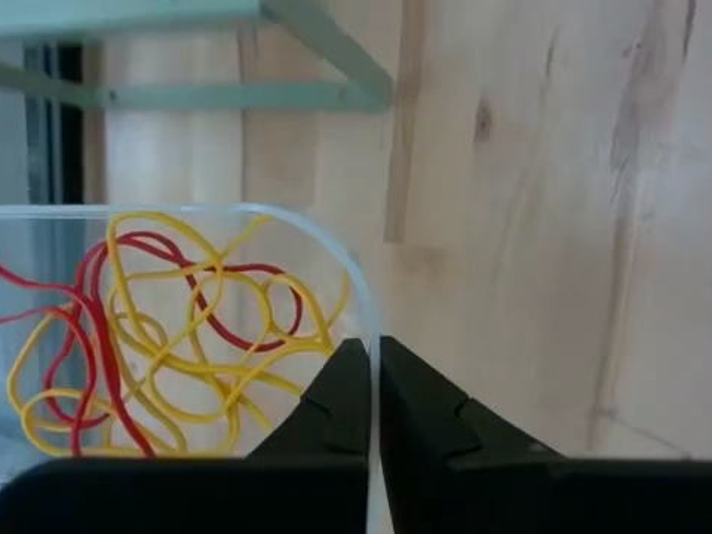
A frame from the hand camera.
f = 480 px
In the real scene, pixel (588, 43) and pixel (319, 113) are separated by 13.9 centimetres, point to point.
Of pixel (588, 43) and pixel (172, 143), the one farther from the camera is pixel (172, 143).
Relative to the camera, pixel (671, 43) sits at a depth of 22.3 centimetres.
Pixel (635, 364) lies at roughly 24.3 centimetres from the camera.
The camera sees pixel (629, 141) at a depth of 23.2 centimetres.
